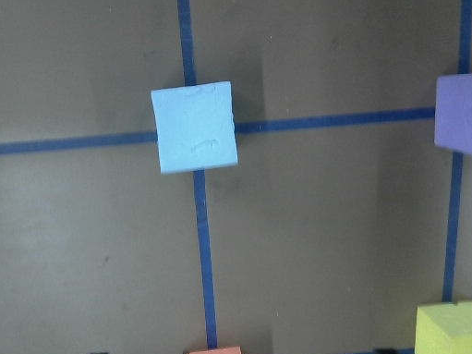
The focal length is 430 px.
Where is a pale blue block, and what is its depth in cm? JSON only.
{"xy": [193, 115], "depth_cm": 31.6}
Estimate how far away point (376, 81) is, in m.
0.333
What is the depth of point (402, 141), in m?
0.345
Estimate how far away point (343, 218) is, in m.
0.360
